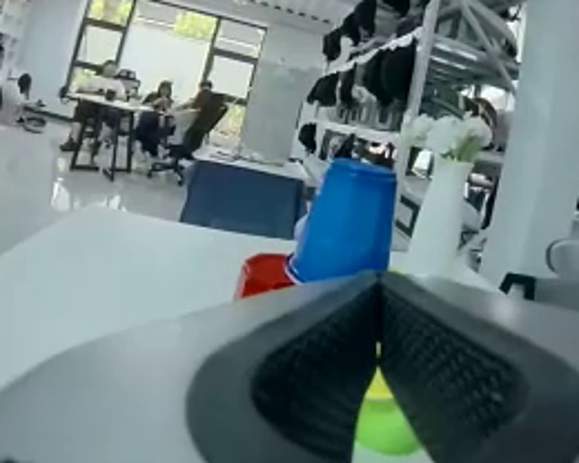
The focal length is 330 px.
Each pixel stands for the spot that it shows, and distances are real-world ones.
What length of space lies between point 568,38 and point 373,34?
1.09 meters

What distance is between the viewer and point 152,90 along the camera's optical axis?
4714 mm

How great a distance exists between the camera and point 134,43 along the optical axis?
4.45 meters

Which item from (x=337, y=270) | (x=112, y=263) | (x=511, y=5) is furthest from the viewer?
(x=511, y=5)

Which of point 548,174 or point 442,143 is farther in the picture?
point 548,174

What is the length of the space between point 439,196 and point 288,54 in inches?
187.40

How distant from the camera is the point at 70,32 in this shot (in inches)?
175.27

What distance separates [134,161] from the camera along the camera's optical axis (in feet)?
13.87

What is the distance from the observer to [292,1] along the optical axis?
4040 mm

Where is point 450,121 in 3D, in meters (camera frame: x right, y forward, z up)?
(0.287, 0.532, 0.186)

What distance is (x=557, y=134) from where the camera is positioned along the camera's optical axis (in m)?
0.93

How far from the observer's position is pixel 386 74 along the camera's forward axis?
1.08m

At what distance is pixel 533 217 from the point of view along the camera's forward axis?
1.03 meters

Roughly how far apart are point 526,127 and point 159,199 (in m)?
3.10

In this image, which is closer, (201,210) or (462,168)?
(462,168)

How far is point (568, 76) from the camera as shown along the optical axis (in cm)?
85.6

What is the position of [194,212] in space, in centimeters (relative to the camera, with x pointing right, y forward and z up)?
(-54.6, 201.6, 9.4)

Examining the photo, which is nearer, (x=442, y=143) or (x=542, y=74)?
(x=442, y=143)

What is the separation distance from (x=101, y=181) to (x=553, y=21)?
376.3cm

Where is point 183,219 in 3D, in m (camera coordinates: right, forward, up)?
(-0.613, 2.030, 0.054)

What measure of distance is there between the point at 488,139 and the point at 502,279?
84.1 cm

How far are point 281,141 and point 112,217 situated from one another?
491.9 cm

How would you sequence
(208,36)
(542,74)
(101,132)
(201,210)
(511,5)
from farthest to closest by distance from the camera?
(208,36)
(101,132)
(201,210)
(511,5)
(542,74)
